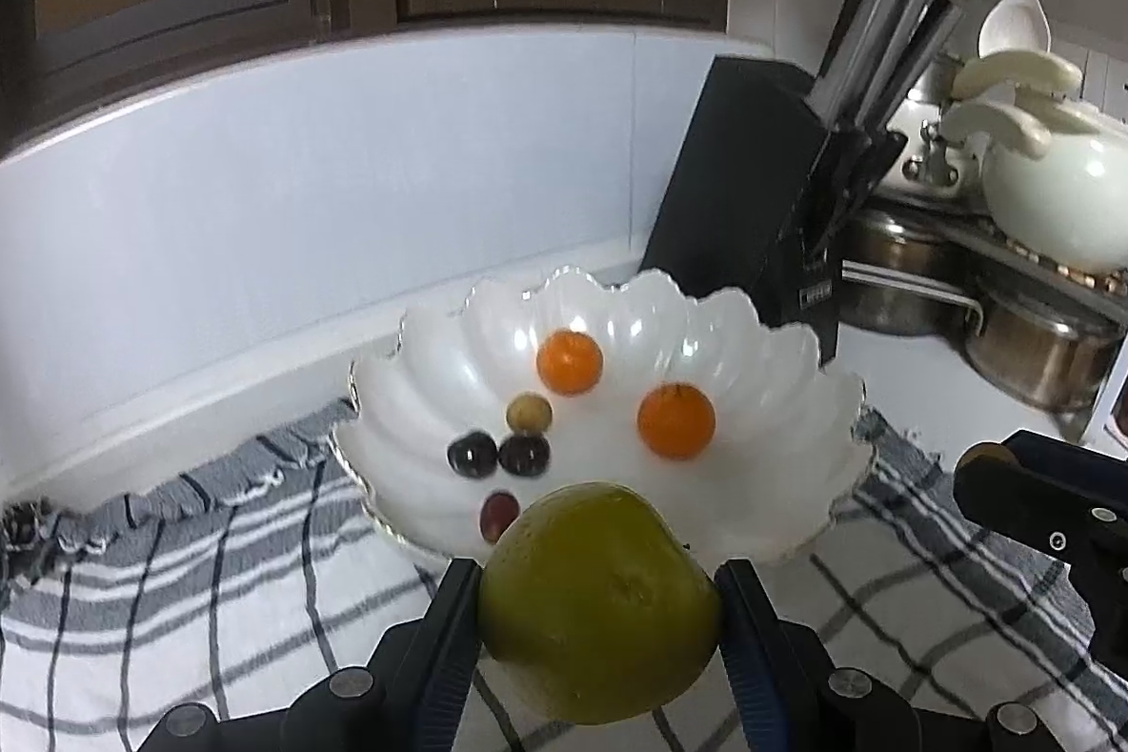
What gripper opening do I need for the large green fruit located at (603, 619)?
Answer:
1.5 in
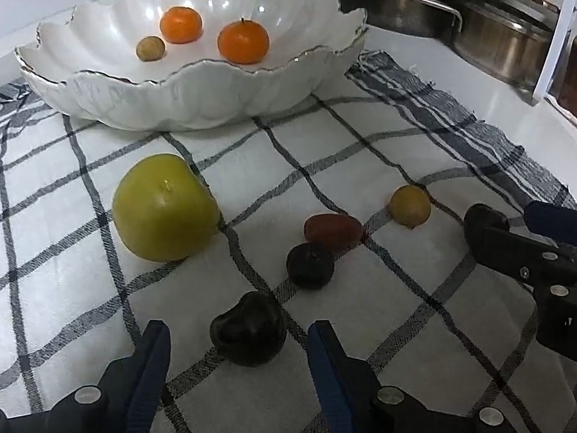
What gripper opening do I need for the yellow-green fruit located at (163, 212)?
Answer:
1.7 in
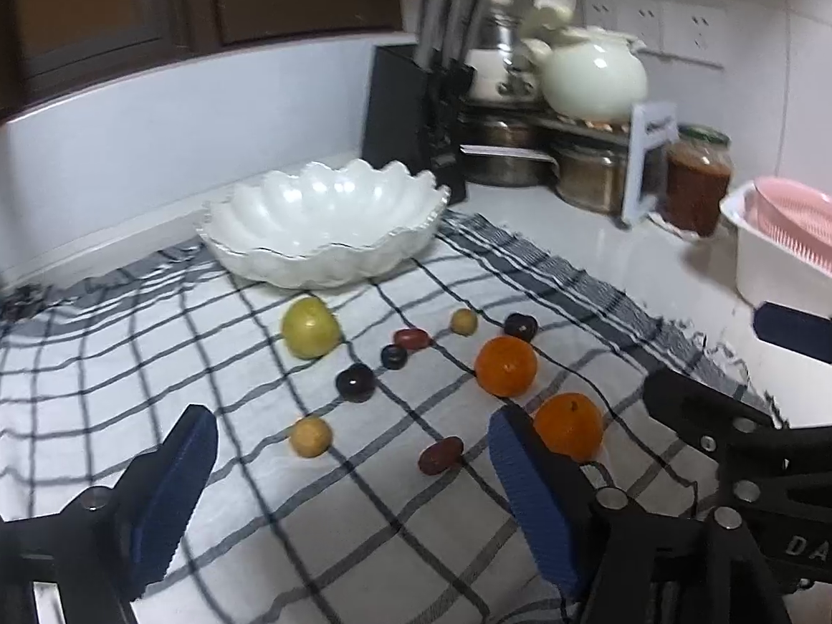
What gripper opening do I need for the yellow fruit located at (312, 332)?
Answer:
1.7 in
